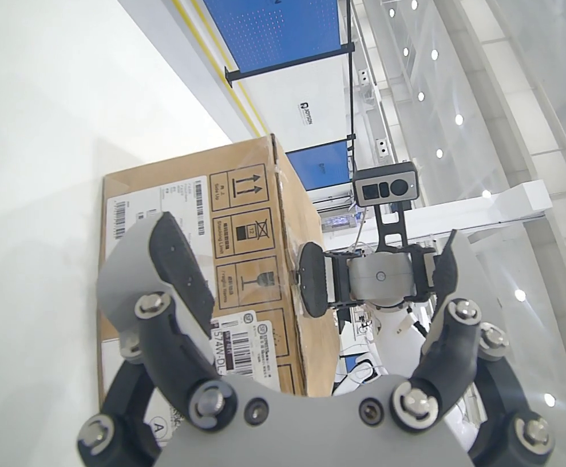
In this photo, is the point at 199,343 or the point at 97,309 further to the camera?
the point at 97,309

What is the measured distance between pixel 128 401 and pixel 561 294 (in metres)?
6.269

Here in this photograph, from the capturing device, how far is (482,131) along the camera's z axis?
4887 mm

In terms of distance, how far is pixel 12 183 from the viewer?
0.623 ft

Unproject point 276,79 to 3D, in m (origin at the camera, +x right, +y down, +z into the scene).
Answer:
(-0.070, -1.413, 2.447)

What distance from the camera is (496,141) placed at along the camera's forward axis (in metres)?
4.760

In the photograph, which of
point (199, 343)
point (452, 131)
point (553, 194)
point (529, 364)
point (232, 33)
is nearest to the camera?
point (199, 343)

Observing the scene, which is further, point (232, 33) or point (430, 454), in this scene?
point (232, 33)

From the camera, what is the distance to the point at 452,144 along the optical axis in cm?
567.7

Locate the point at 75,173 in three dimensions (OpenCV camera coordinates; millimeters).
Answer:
(-174, -50, 239)

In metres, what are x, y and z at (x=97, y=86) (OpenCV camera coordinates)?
(-0.182, -0.144, 0.270)

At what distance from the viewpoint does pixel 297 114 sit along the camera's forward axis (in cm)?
287.0

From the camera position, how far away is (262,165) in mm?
223

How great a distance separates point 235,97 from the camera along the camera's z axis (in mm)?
2492

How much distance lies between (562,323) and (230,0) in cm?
642.1

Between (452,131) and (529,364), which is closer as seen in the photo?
(529,364)

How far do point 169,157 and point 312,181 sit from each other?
3.943 meters

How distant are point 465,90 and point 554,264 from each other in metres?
3.806

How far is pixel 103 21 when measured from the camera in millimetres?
283

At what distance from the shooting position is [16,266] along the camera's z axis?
187mm

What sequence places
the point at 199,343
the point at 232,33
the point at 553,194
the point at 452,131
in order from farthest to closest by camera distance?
the point at 452,131 > the point at 553,194 > the point at 232,33 > the point at 199,343

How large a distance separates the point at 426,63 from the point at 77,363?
7.781 meters

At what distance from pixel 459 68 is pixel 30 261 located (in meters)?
7.196
